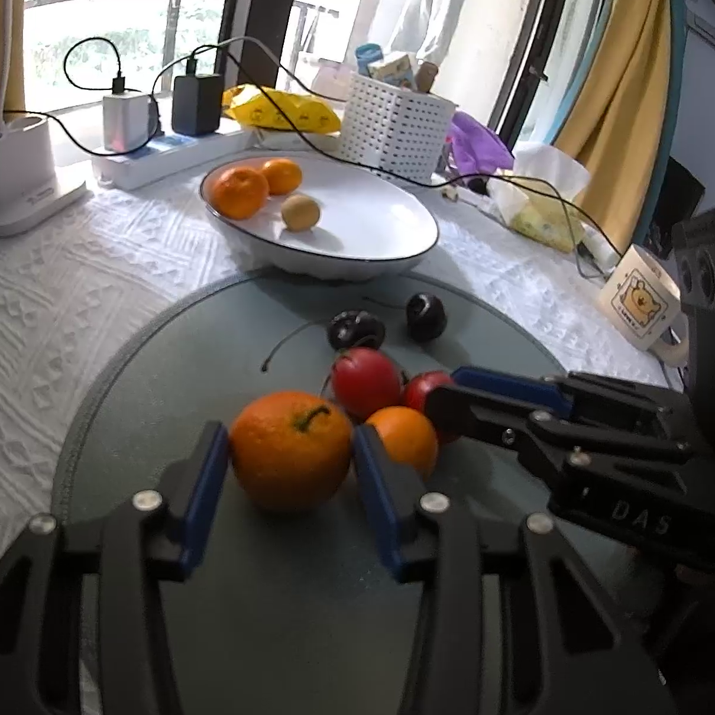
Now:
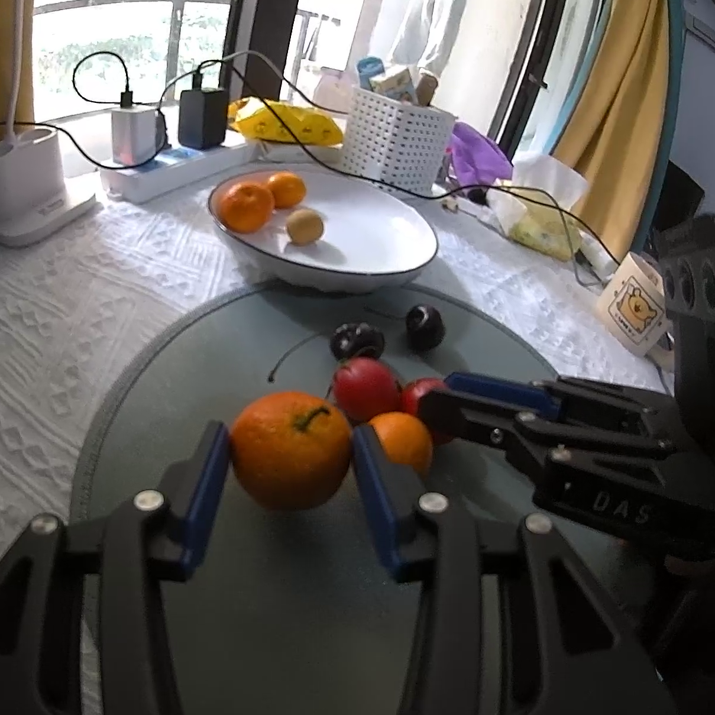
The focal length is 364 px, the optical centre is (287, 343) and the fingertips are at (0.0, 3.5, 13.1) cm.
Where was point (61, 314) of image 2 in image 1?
[46, 303]
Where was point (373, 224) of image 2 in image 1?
[371, 211]
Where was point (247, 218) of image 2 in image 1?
[241, 204]
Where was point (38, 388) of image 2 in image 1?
[20, 381]
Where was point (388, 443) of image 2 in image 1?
[390, 441]
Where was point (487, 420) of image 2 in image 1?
[498, 419]
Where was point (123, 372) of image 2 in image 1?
[108, 363]
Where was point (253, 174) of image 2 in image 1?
[248, 159]
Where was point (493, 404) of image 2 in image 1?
[505, 402]
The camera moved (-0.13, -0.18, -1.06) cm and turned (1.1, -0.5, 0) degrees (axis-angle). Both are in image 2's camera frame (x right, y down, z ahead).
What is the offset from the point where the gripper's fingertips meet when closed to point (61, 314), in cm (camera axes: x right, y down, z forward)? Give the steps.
Match in image 1: (46, 303)
Lens distortion: too large to triangulate
Depth by eye ≈ 18.8 cm
Right of the camera ≈ -13.6 cm
Down from the camera ≈ -1.8 cm
Offset = (right, down, depth) − fingertips = (-13.6, -1.8, 18.8) − (0.0, 3.5, 13.1) = (-13.6, -5.3, 5.7) cm
Between the fingers? no
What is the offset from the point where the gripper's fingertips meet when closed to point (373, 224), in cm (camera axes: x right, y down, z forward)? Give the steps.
Match in image 1: (371, 211)
Lens distortion: small
Without the rotation = (371, 211) rotated by (-1.1, 0.5, 0) degrees = (374, 219)
Disparity in y = 219 − 224 = -5 px, too small to triangulate
Depth by eye ≈ 30.6 cm
Right of the camera ≈ 7.7 cm
Down from the camera ≈ -10.6 cm
Offset = (right, down, depth) − fingertips = (7.7, -10.6, 30.6) − (0.0, 3.5, 13.1) = (7.7, -14.1, 17.5) cm
Between the fingers? no
